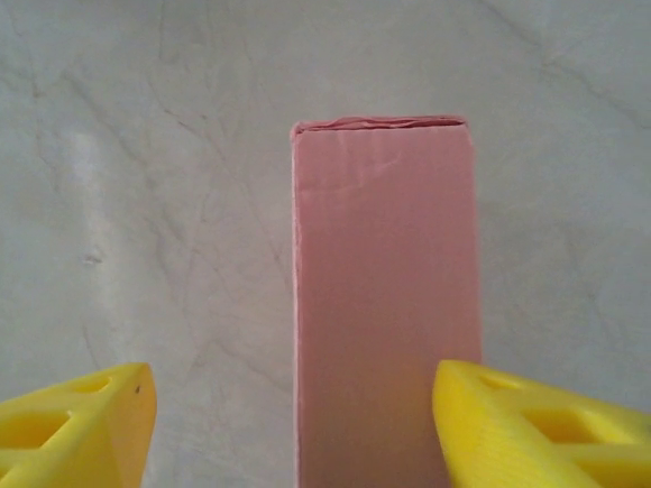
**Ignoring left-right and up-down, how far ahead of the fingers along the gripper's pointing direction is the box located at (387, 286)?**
approximately 0.012 m

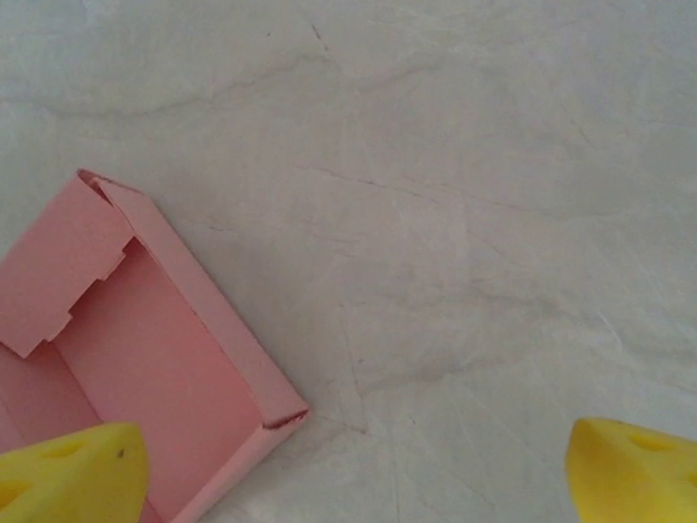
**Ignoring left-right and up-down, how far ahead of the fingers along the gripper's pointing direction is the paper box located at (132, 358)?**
approximately 0.152 m

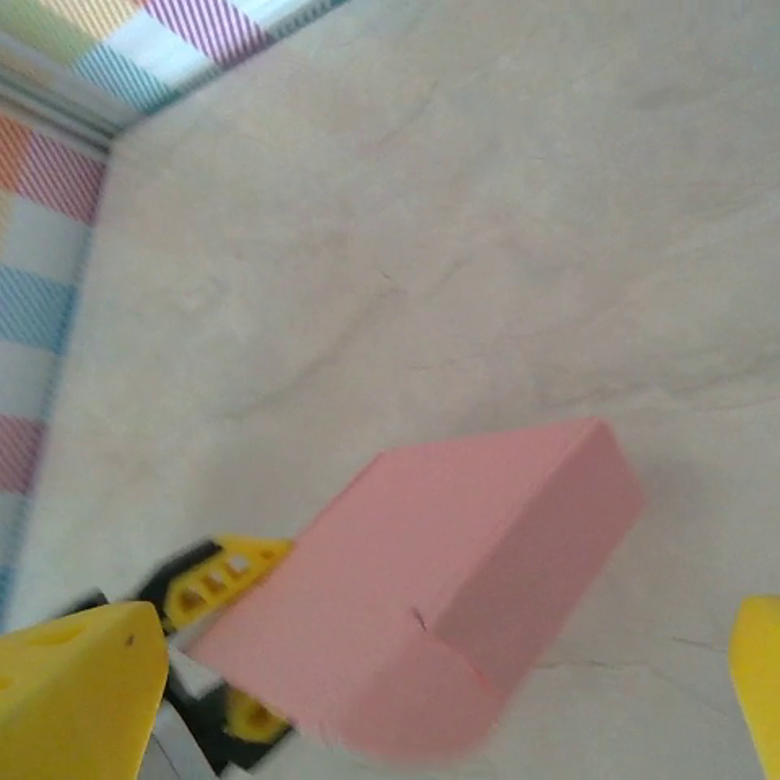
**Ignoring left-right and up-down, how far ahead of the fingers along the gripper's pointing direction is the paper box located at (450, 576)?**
approximately 0.082 m

